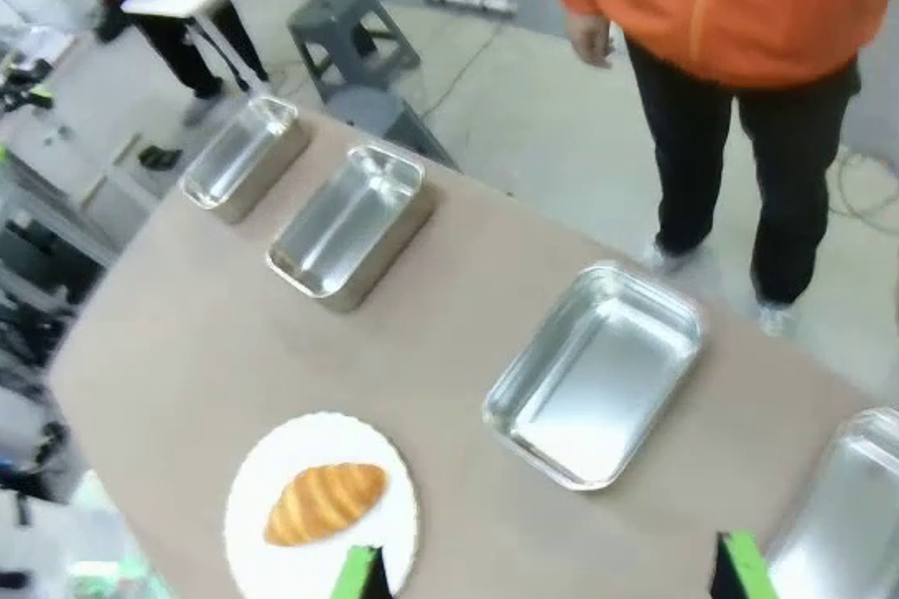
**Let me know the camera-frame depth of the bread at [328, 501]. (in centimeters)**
The bread at [328, 501] sits about 52 centimeters away.

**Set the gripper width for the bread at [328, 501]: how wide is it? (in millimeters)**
My estimate is 66 millimeters.

